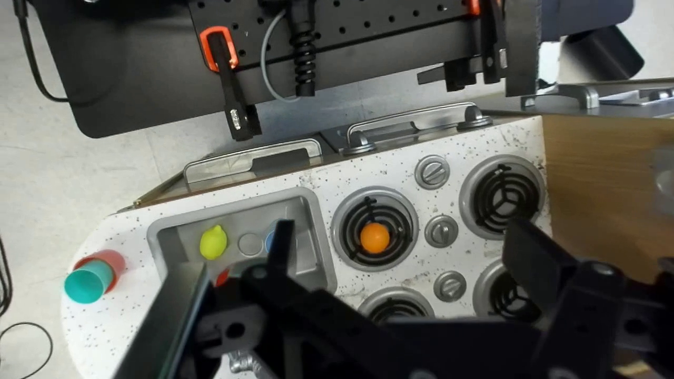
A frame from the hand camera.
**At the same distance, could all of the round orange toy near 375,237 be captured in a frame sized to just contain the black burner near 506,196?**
yes

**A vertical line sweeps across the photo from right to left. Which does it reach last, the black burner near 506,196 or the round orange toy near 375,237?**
the round orange toy

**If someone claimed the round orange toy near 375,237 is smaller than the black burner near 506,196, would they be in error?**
no

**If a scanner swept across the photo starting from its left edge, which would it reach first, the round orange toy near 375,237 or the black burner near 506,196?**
the round orange toy

